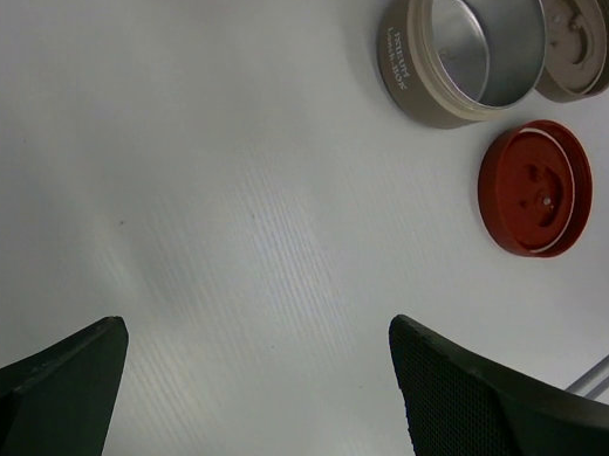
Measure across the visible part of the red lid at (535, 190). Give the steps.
Real size: about 11.5 cm
Edge pixels: (535, 122), (535, 255)
Size in the image = 255 - 122 = 133 px
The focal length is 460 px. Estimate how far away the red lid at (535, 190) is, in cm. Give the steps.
Distance = focal length * real size / size in the image = 460 * 11.5 / 133 = 39.8 cm
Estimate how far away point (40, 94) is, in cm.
26.0
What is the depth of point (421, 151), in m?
0.358
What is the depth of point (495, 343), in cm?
39.3
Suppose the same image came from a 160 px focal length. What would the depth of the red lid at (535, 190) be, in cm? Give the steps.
Distance = focal length * real size / size in the image = 160 * 11.5 / 133 = 13.8 cm
